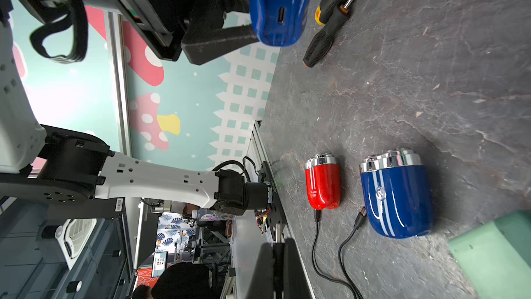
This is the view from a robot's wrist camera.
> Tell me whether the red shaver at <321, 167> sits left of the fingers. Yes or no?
no
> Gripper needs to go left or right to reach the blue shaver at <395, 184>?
right
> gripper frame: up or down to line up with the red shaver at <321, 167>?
down
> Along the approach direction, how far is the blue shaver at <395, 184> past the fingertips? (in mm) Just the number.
73
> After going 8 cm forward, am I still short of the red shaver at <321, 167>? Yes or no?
yes
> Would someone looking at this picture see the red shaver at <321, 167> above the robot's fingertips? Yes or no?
yes
